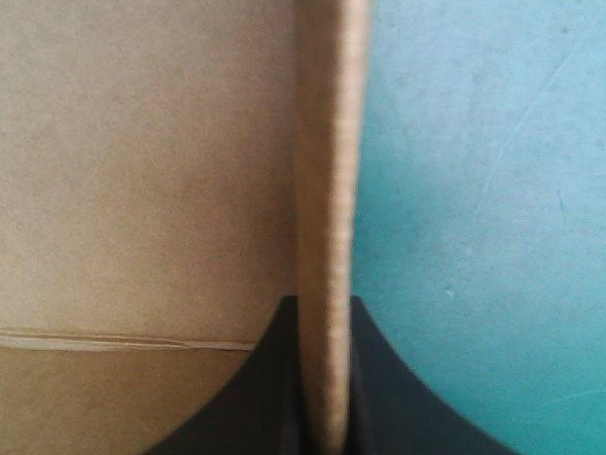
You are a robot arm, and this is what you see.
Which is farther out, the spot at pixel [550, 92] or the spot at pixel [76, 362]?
spot at pixel [76, 362]

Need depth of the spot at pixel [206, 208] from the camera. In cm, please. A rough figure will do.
17

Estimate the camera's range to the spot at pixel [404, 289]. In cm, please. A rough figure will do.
18

